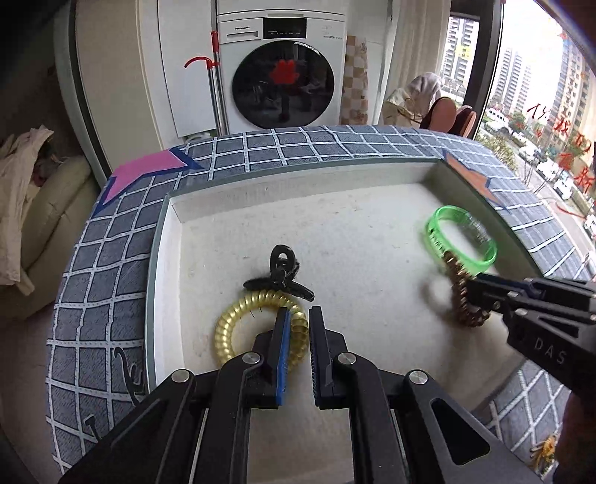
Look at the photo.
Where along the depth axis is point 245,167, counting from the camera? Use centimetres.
24.4 cm
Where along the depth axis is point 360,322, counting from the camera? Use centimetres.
13.3 cm
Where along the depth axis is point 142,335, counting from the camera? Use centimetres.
12.3 cm
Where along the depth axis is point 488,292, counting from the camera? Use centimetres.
11.1 cm
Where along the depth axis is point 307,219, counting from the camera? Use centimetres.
18.7 cm
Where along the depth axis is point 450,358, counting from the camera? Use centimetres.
11.5 cm
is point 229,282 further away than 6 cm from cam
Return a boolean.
true
